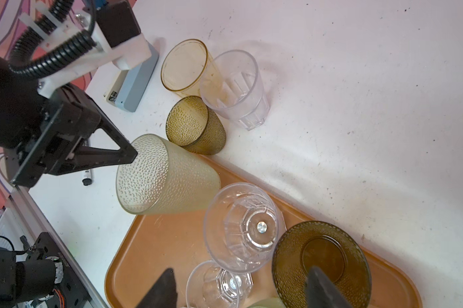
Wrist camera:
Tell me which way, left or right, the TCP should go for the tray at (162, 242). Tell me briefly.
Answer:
I'd say left.
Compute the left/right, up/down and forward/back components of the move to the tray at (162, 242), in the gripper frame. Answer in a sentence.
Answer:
Move the gripper 11.7 cm to the left, 19.6 cm down and 20.1 cm forward.
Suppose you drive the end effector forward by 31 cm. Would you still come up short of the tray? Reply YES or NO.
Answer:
NO
